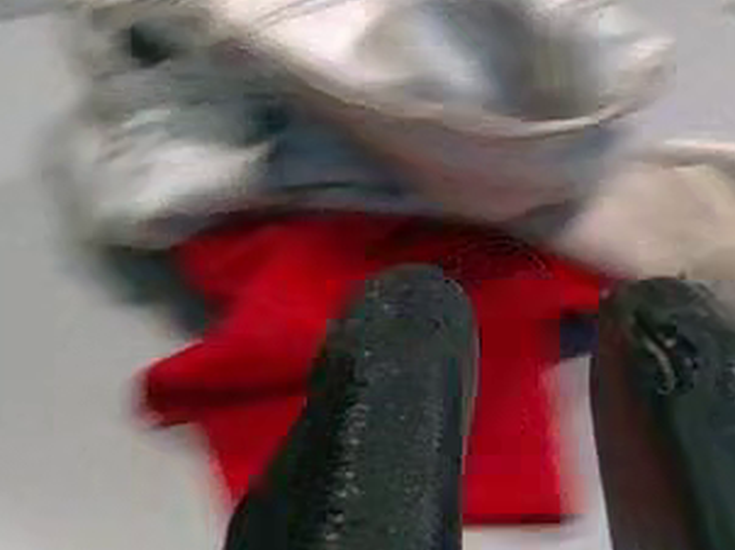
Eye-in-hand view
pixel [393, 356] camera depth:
7.8cm
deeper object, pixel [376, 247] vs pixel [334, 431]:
Pixel [376, 247]
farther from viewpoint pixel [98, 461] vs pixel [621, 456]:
Pixel [98, 461]
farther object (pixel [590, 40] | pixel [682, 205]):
Pixel [682, 205]
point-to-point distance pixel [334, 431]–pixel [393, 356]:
1.0cm
